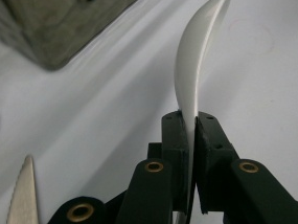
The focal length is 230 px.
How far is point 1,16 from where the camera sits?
0.126 m

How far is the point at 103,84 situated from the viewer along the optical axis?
15.4 cm

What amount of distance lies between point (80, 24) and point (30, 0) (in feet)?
0.129

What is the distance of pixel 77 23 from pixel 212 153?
0.386 ft

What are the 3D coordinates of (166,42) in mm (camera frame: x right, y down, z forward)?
(14, -53, 173)

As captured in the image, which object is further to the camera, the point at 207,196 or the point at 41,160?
the point at 41,160

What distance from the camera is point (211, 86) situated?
15.9 cm

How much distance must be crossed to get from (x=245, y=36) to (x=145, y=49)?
84 mm

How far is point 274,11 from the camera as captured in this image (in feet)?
0.649

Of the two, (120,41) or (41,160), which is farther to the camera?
(120,41)

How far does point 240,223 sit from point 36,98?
0.134 metres

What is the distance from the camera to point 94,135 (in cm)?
13.8

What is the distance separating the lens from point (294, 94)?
161 millimetres

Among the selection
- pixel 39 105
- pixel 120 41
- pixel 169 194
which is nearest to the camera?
pixel 169 194

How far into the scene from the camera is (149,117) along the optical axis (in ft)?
0.477

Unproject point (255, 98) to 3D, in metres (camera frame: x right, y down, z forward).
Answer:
(0.076, -0.009, 0.157)

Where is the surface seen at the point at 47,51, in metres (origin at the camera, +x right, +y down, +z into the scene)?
(-0.060, -0.035, 0.140)

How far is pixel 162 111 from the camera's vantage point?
0.148 meters

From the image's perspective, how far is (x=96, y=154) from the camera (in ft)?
0.439

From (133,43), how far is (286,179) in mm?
139

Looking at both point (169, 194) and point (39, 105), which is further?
point (39, 105)

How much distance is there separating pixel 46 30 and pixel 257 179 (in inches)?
4.95

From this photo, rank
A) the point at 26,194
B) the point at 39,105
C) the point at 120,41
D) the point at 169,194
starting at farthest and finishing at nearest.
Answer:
the point at 120,41 > the point at 39,105 > the point at 26,194 > the point at 169,194
